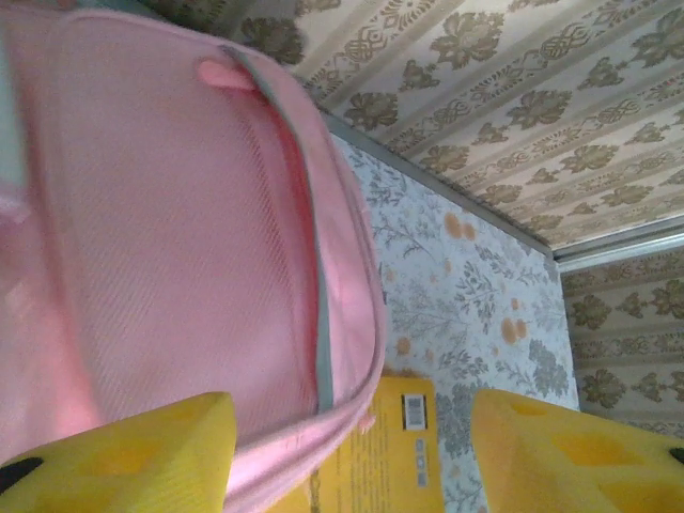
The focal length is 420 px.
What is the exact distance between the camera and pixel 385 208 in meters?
0.505

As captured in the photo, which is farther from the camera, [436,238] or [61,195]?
[436,238]

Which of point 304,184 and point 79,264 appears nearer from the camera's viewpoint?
point 79,264

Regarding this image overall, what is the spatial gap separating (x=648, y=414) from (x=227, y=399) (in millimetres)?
824

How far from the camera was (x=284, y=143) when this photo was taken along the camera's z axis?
0.746ft

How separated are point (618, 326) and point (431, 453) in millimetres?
529

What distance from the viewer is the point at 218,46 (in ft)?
0.749

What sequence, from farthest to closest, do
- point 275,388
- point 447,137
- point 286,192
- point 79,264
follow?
point 447,137, point 286,192, point 275,388, point 79,264

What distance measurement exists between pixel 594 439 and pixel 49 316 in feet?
0.549

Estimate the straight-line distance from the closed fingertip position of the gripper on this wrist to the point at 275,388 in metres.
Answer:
0.105

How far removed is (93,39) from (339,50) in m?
0.284

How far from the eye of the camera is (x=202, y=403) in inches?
3.30

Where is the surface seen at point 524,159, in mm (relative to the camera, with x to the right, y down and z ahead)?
(250, -136, 580)

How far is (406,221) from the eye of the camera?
526 millimetres

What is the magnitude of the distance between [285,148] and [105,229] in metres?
0.100

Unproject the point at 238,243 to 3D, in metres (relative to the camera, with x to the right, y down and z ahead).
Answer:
(-0.051, -0.007, 0.199)

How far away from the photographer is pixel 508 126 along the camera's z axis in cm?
51.9

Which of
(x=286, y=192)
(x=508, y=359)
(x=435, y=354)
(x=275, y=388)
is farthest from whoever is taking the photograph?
(x=508, y=359)

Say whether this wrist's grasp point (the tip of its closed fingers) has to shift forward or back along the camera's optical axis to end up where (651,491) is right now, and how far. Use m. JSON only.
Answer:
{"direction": "back", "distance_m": 0.035}

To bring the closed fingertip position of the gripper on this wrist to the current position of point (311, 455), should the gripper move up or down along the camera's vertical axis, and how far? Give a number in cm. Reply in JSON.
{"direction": "down", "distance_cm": 5.9}

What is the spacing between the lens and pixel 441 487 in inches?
16.61

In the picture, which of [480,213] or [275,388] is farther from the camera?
[480,213]

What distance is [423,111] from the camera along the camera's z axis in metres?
0.500

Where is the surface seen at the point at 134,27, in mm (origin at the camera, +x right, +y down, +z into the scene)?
(-104, -113, 203)

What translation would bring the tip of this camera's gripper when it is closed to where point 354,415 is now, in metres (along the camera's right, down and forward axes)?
(0.003, 0.048, 0.123)

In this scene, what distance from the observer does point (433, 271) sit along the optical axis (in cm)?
53.7

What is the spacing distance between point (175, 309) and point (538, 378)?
619mm
